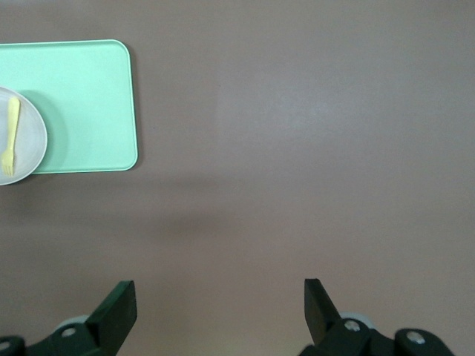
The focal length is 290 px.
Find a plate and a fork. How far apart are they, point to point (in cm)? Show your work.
Plate: pixel (28, 145), depth ≈ 60.8 cm
Fork: pixel (10, 133), depth ≈ 60.0 cm
Offset across the image ≈ 4.0 cm
Depth offset = 60.8 − 60.0 = 0.8 cm
Straight-line distance = √(offset across the image² + depth offset²) = √(4.0² + 0.8²) = 4.1 cm
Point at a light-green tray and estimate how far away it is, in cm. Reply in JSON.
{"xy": [82, 96], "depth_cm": 59.4}
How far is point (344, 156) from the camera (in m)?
0.60
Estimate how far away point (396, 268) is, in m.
0.64
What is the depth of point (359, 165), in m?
0.61
